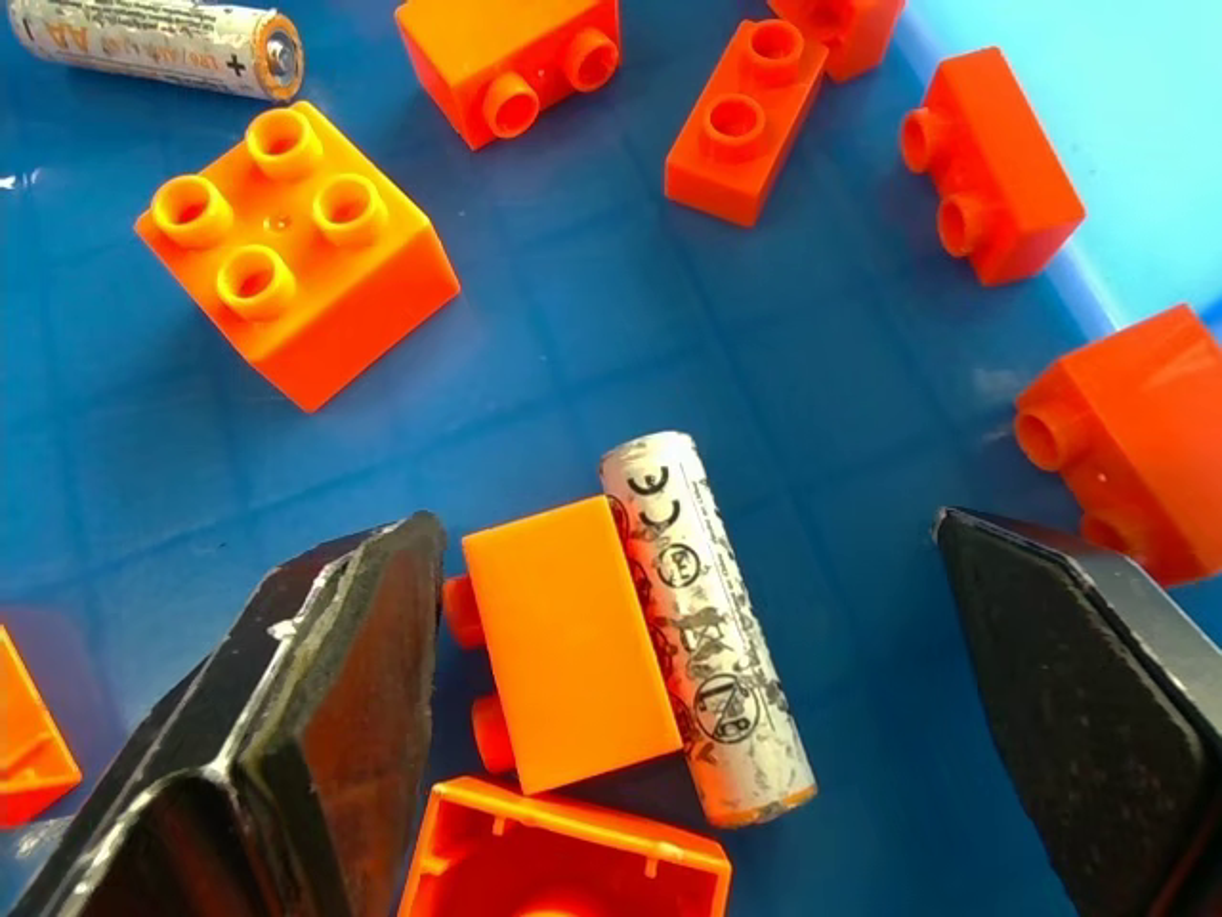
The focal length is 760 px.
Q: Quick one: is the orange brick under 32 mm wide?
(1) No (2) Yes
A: 2
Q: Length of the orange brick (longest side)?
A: 30 mm
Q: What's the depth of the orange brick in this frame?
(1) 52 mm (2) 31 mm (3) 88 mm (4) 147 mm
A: 3
